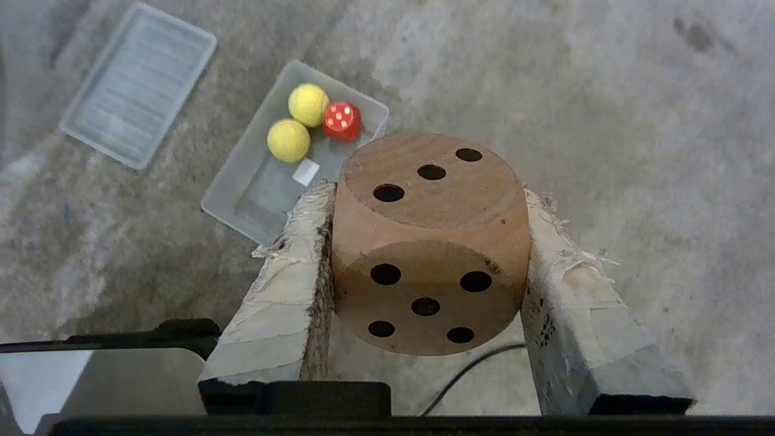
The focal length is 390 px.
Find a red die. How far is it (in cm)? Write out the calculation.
Location: (342, 114)
Edge pixels: (340, 140), (343, 101)
Span in the image = √((343 - 340)² + (140 - 101)²) = 39 px
Actual span ≈ 5.9 cm
Depth = focal length · actual span / span in the image = 390 · 5.9 / 39 = 59.0 cm
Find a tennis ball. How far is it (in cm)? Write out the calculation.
Location: (289, 135)
Edge pixels: (268, 130), (307, 150)
Span in the image = √((307 - 268)² + (150 - 130)²) = 44 px
Actual span ≈ 6.6 cm
Depth = focal length · actual span / span in the image = 390 · 6.6 / 44 = 58.5 cm
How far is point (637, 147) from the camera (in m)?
0.63
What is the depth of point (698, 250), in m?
0.60
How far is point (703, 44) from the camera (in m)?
0.65
